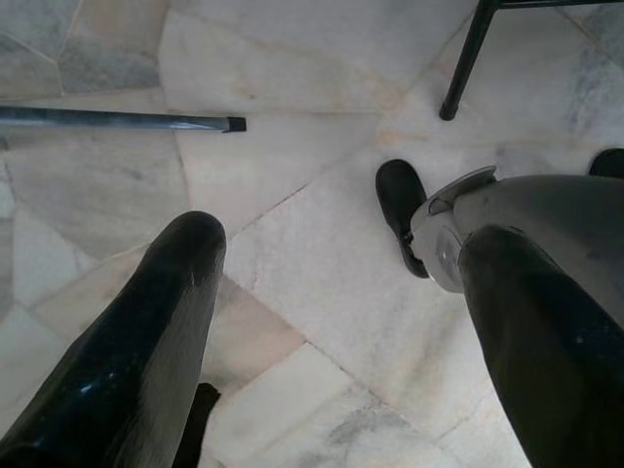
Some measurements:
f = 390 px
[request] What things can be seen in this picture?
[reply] Stone floor, metal legs, a shoe, grey trousers, gripper fingers
[request] Give the depth of the spot at (17, 42) relative to the camera. A rough figure will do.
[reply] 0.55 meters
[request] distance camera the marble floor at (292, 292)
A rough figure will do.
[reply] 0.60 meters
[request] What's the depth to the spot at (96, 151)? A rough figure will do.
[reply] 0.57 meters
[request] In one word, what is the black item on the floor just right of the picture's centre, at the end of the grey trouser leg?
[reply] Shoe
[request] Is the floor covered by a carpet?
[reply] No, it's bare stone.
